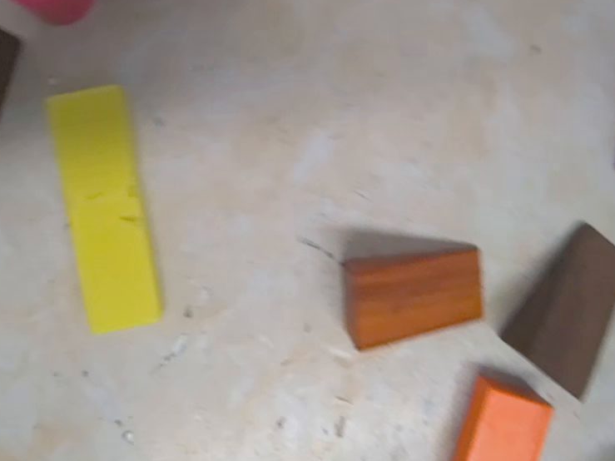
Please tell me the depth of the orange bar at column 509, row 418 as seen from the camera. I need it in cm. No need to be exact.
22
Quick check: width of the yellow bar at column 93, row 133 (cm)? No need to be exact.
3
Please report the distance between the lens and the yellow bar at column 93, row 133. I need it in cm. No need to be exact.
21
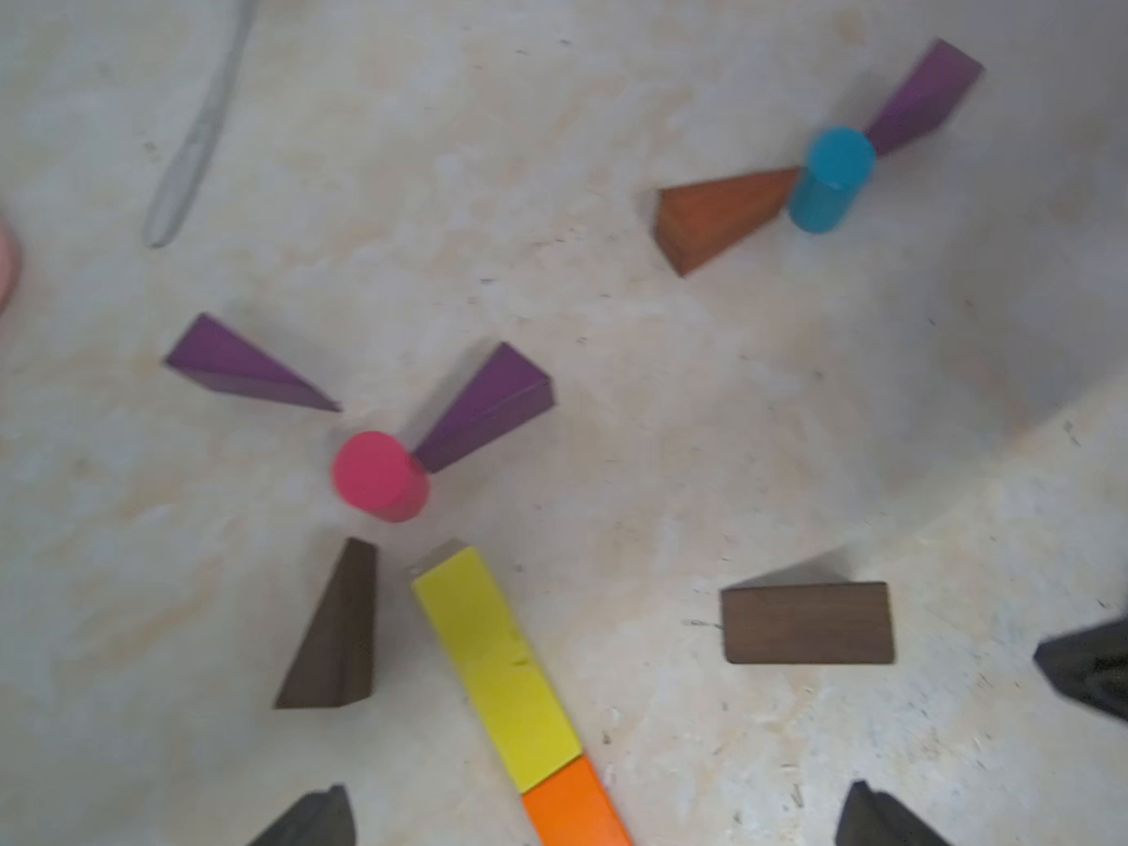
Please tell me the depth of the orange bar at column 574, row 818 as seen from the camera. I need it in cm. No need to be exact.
21
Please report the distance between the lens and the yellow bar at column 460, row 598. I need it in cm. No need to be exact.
22
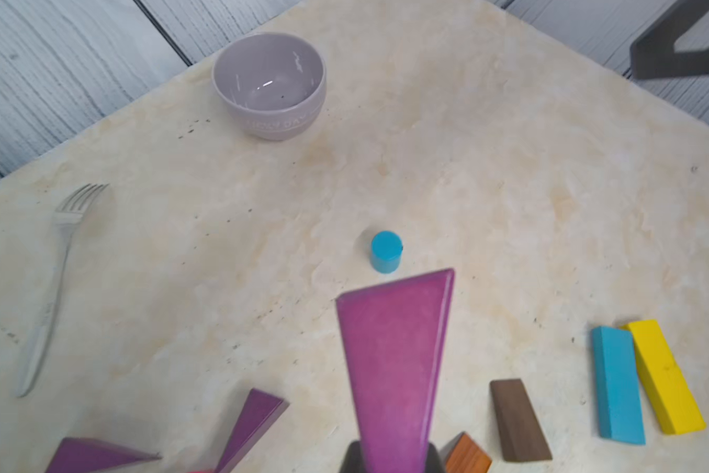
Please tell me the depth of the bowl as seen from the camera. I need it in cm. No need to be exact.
39
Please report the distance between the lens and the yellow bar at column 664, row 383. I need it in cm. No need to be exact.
30
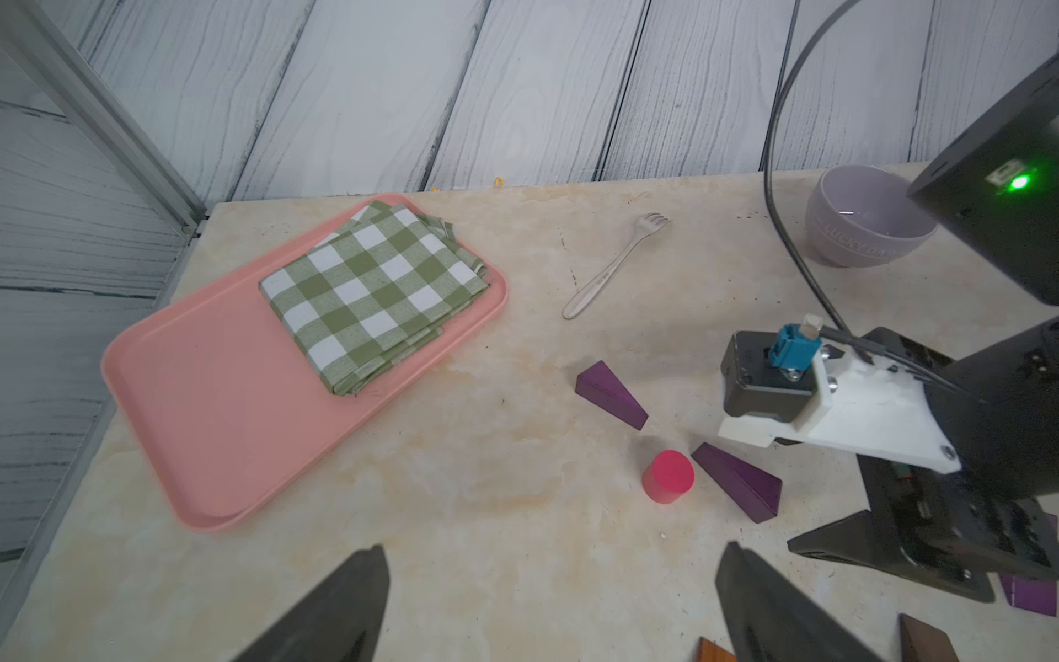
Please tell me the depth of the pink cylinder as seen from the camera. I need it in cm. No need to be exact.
26
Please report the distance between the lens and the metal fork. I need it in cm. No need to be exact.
42
